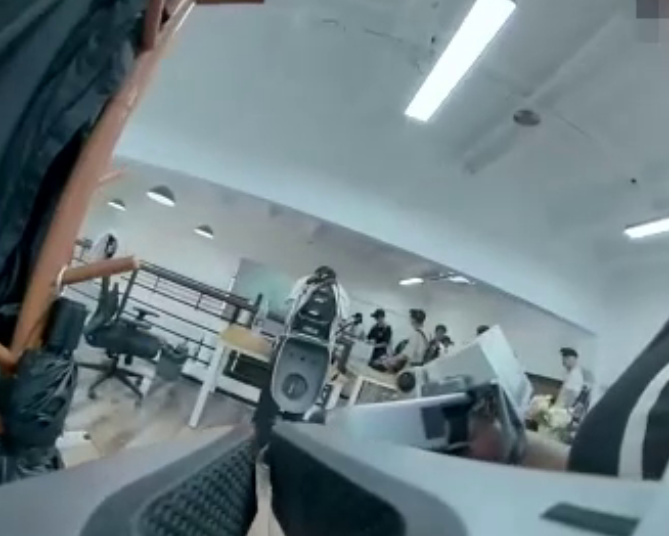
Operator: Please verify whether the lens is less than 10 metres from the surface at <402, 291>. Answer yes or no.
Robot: Yes.
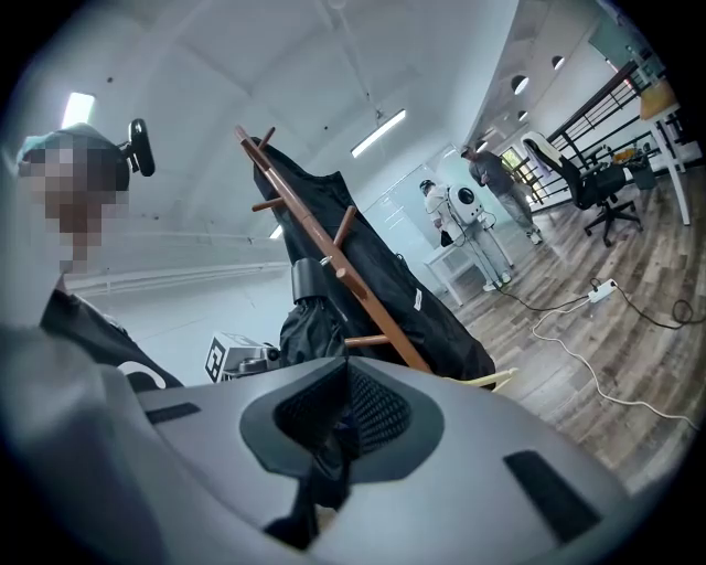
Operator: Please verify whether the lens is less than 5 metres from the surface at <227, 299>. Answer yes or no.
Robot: Yes.
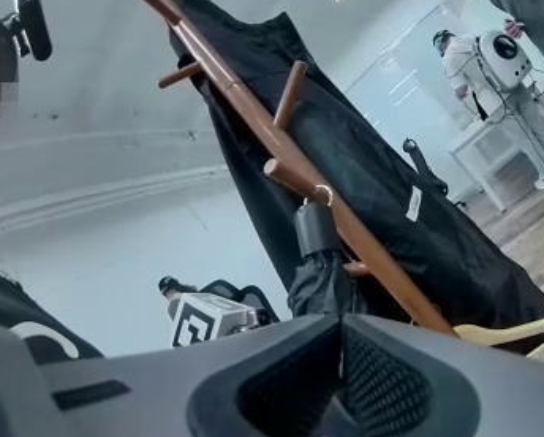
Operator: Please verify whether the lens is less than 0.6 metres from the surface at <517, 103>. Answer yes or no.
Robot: No.
